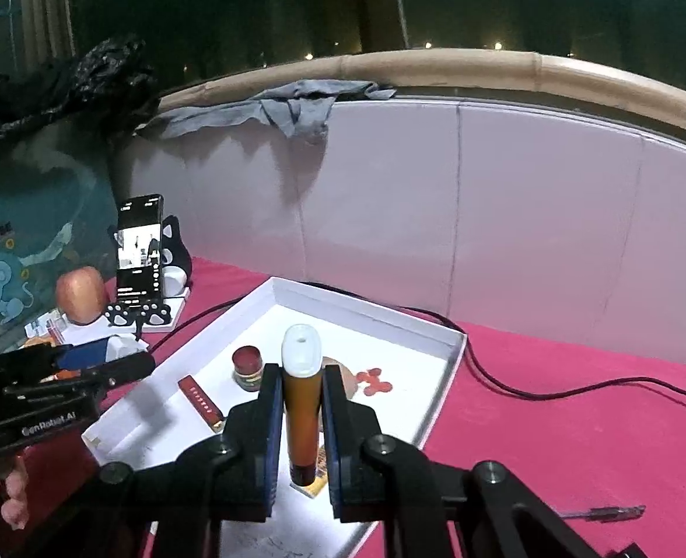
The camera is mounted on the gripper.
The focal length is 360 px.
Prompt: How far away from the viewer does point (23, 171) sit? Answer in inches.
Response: About 13.9in from the camera.

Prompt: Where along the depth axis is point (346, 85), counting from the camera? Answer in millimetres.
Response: The camera is 354mm from point (346, 85).

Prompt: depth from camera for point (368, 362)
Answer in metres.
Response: It's roughly 0.378m from the lens.

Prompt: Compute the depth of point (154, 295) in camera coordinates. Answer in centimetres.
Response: The depth is 41.9cm.

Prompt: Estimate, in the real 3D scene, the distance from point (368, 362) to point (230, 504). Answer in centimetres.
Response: Around 32.2cm, point to point.

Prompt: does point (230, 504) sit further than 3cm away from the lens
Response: yes

